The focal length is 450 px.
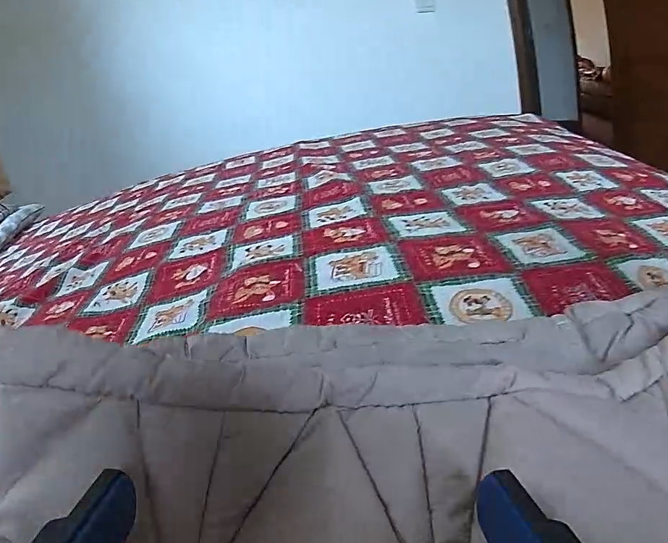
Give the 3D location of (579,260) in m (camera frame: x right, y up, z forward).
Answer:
(0.241, 0.020, 0.392)

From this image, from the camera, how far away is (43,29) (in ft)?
5.27

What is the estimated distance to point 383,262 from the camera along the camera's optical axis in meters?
0.43

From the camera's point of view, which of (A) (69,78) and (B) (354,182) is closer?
(B) (354,182)

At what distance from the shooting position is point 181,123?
194.0 centimetres

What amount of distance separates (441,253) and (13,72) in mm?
2338

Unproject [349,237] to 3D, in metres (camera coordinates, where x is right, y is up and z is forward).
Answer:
(0.017, 0.039, 0.509)

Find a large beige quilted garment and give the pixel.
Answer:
(372, 465)

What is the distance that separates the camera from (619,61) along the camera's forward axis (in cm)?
203.3

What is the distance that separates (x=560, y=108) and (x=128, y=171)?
3.62 metres

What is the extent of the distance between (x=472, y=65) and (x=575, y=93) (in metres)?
2.32

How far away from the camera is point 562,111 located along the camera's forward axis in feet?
11.77

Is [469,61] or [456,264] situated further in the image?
[469,61]

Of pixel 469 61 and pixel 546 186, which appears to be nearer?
pixel 546 186

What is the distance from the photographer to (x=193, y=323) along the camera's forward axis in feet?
1.34

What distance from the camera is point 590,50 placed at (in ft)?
10.91

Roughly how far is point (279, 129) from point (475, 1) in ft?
3.85

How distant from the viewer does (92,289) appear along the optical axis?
544mm
